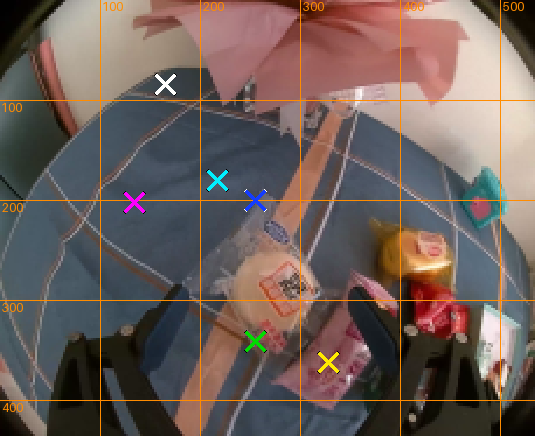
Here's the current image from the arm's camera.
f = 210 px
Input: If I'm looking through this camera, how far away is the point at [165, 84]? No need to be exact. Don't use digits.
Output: two hundred ninety-seven millimetres
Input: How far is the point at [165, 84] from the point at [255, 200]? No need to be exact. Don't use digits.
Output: three hundred forty-one millimetres
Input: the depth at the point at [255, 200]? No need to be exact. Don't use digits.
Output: one hundred ninety-two millimetres
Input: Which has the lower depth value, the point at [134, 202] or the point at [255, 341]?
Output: the point at [255, 341]
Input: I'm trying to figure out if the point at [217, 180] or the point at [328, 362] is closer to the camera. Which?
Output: the point at [328, 362]
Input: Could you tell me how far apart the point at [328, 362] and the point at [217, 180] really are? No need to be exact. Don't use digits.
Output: one hundred eighty-five millimetres
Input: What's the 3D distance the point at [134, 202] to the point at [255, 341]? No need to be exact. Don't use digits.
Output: one hundred seventy-three millimetres
